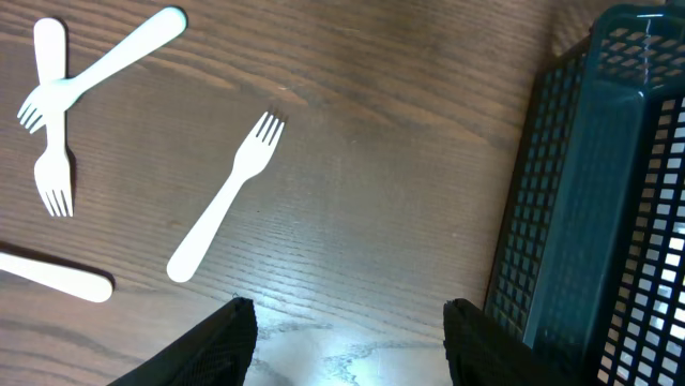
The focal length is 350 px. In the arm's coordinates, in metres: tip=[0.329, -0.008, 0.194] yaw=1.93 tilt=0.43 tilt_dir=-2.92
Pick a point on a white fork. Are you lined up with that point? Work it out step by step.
White fork: pixel (255, 151)
Where the gripper would land: (329, 225)
Gap right in the image ≈ -0.062 m
Gap up in the image ≈ 0.062 m
Image right, in the arm's axes = (cos(yaw), sin(yaw)) = (cos(1.93), sin(1.93)) = (-0.352, 0.936)
Image up, in the arm's axes = (-sin(yaw), cos(yaw)) = (-0.936, -0.352)
Move = gap right × image right + gap up × image up = -0.062 × (-0.352, 0.936) + 0.062 × (-0.936, -0.352) = (-0.036, -0.080) m
Target = tip + move = (0.329, -0.008) + (-0.036, -0.080) = (0.293, -0.088) m
Distance to move = √((-0.036)² + (-0.080)²) = 0.088 m
Lined up (within 0.02 m)? 0.088 ≥ 0.02, so no
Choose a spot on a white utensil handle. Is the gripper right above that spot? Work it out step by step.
White utensil handle: pixel (186, 257)
Where the gripper would land: (329, 225)
Gap right in the image ≈ -0.121 m
Gap up in the image ≈ -0.028 m
Image right, in the arm's axes = (cos(yaw), sin(yaw)) = (cos(1.93), sin(1.93)) = (-0.352, 0.936)
Image up, in the arm's axes = (-sin(yaw), cos(yaw)) = (-0.936, -0.352)
Move = gap right × image right + gap up × image up = -0.121 × (-0.352, 0.936) + (-0.028) × (-0.936, -0.352) = (0.069, -0.103) m
Target = tip + move = (0.329, -0.008) + (0.069, -0.103) = (0.398, -0.111) m
Distance to move = √(0.069² + (-0.103)²) = 0.124 m
Lined up (within 0.02 m)? 0.124 ≥ 0.02, so no
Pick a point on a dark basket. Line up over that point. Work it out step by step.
Dark basket: pixel (585, 299)
Where the gripper would land: (329, 225)
Gap right in the image ≈ 0.229 m
Gap up in the image ≈ -0.066 m
Image right, in the arm's axes = (cos(yaw), sin(yaw)) = (cos(1.93), sin(1.93)) = (-0.352, 0.936)
Image up, in the arm's axes = (-sin(yaw), cos(yaw)) = (-0.936, -0.352)
Move = gap right × image right + gap up × image up = 0.229 × (-0.352, 0.936) + (-0.066) × (-0.936, -0.352) = (-0.019, 0.238) m
Target = tip + move = (0.329, -0.008) + (-0.019, 0.238) = (0.310, 0.230) m
Distance to move = √((-0.019)² + 0.238²) = 0.239 m
Already lined up (within 0.02 m)? 0.239 ≥ 0.02, so no
